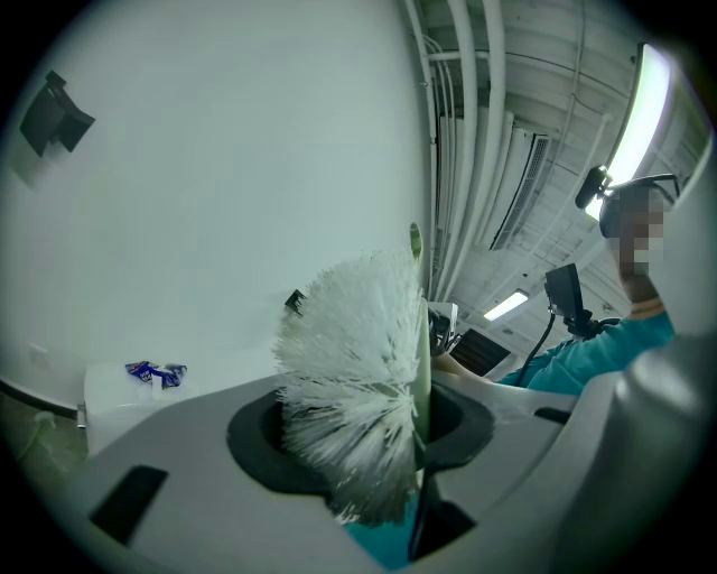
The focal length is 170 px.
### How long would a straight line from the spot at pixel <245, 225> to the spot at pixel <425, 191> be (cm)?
Around 148.6 cm, point to point.

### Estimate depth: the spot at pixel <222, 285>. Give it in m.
Maybe 0.528 m.

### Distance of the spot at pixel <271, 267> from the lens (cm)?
Close to 66.3 cm.

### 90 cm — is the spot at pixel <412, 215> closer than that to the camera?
No.

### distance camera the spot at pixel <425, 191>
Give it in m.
Depth: 1.371 m.

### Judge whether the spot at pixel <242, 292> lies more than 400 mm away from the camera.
Yes.

